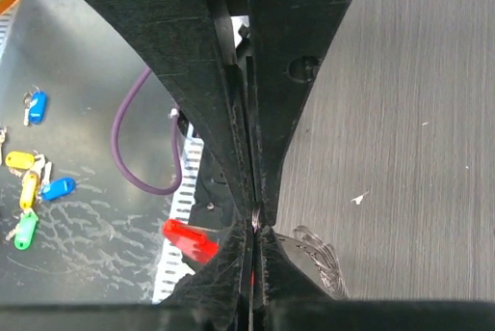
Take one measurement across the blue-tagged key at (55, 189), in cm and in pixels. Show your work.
Actual span ≈ 5.0 cm
Endpoints: (40, 195), (74, 182)
Span in pixels = sqrt((74 - 40)^2 + (195 - 182)^2) = 36 px
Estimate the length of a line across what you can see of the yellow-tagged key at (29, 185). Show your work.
Actual span ≈ 5.0 cm
Endpoints: (25, 208), (32, 172)
Span in pixels = sqrt((32 - 25)^2 + (208 - 172)^2) = 37 px
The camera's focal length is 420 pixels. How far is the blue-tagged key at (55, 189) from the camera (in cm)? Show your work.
Distance from the camera = focal length * actual span / span in pixels = 420 * 5.0 / 36 = 58.3 cm
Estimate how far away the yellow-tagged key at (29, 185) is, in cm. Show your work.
Distance from the camera = focal length * actual span / span in pixels = 420 * 5.0 / 37 = 56.8 cm
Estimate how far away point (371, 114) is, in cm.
51.1
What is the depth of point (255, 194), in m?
0.145
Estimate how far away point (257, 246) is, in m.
0.117
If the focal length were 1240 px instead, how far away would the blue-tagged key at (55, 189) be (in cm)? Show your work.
Distance from the camera = focal length * actual span / span in pixels = 1240 * 5.0 / 36 = 172.2 cm
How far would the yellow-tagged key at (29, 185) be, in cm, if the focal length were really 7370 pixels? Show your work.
Distance from the camera = focal length * actual span / span in pixels = 7370 * 5.0 / 37 = 995.9 cm
